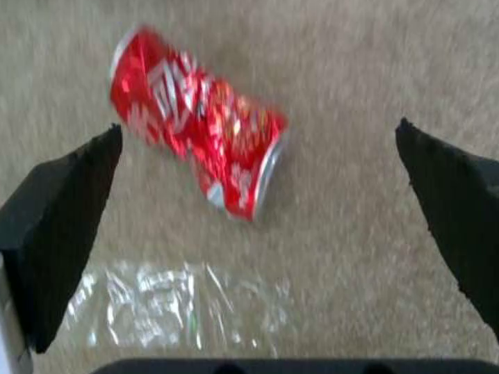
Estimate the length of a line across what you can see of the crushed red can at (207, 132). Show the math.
Physical size ≈ 12.3 cm
Edges: (110, 68), (271, 174)
Apparent size = √((271 − 110)² + (174 − 68)²) = 193 px
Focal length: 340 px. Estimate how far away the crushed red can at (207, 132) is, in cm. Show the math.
Depth = focal length × physical size / apparent size = 340 × 12.3 / 193 = 21.7 cm
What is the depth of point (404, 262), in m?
0.242
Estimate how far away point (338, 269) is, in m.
0.243
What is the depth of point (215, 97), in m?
0.247
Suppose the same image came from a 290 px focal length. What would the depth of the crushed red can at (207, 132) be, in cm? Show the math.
Depth = focal length × physical size / apparent size = 290 × 12.3 / 193 = 18.5 cm
